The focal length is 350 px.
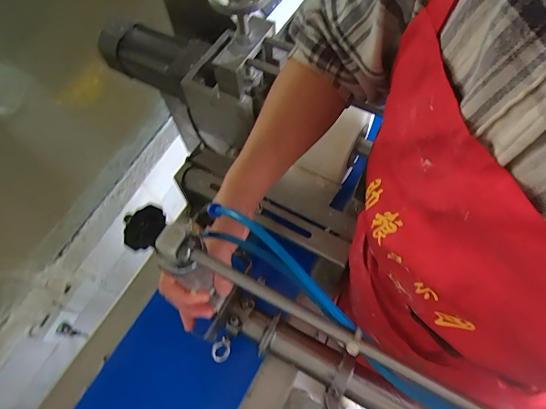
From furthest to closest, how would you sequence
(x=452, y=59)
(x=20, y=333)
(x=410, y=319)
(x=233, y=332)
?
(x=20, y=333) > (x=233, y=332) > (x=410, y=319) > (x=452, y=59)

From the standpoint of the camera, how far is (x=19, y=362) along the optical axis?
3.236ft

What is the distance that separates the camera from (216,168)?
0.593m

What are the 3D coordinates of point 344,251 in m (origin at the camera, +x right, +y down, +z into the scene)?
(0.097, 0.064, 0.480)

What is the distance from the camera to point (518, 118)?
18.2cm

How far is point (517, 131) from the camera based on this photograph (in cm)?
18.2

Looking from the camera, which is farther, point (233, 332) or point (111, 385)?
point (111, 385)

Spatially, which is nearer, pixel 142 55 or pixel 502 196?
pixel 502 196

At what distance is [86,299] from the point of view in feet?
3.409

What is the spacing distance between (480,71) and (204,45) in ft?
1.741

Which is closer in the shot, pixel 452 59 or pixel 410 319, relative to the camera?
pixel 452 59

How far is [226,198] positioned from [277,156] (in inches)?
2.81

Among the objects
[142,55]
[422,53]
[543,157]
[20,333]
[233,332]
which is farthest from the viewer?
[20,333]

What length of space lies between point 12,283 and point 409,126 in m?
1.008

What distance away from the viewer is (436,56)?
230mm

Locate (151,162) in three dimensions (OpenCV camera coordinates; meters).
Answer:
(-0.398, -0.138, 1.153)

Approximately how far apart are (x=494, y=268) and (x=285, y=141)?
0.229 meters

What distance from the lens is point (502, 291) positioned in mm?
217

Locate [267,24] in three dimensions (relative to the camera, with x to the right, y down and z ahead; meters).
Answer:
(-0.008, -0.270, 0.530)

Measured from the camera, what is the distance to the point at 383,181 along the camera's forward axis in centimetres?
33.4

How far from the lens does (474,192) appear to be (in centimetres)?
20.9

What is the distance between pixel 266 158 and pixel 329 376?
282 mm

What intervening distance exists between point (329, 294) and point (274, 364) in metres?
0.133
